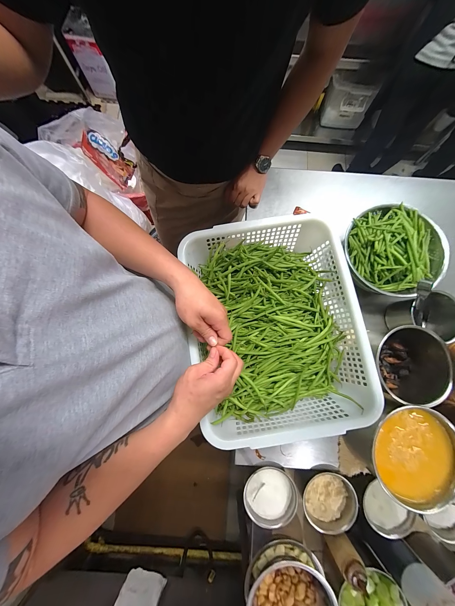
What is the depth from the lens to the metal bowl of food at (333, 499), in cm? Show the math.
Opposite edges: (330, 472), (330, 535)
Actual size parallel to the image plane ≈ 14.3 cm
Size in pixels = 535 - 472 = 63 px
Focal length ≈ 210 px
Distance from the camera = focal length · actual size / size in pixels = 210 · 14.3 / 63 = 47.7 cm
